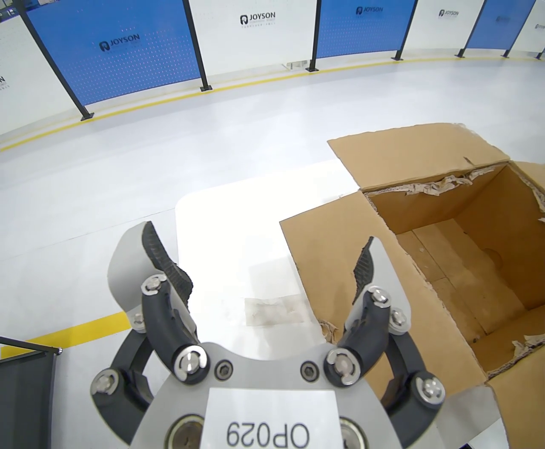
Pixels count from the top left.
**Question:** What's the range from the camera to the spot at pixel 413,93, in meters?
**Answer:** 2.148 meters

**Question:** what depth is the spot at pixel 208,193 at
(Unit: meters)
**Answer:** 0.508 meters

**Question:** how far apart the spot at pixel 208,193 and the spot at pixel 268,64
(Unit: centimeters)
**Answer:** 272.6 centimeters

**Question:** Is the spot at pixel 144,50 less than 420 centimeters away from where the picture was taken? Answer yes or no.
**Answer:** yes

